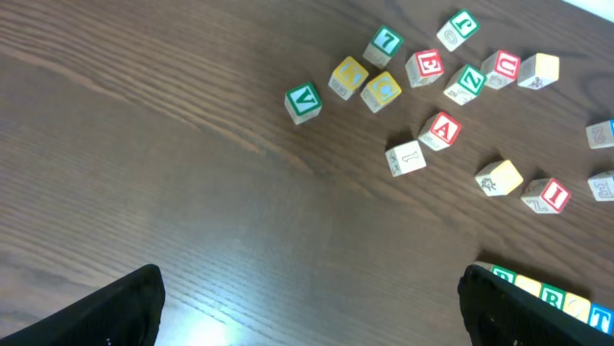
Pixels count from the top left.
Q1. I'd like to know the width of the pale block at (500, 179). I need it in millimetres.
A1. 42 millimetres

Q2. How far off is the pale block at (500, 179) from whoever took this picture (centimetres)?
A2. 34.5 centimetres

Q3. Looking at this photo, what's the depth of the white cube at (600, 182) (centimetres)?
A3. 37.8 centimetres

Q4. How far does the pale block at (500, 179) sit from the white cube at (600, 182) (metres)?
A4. 0.147 metres

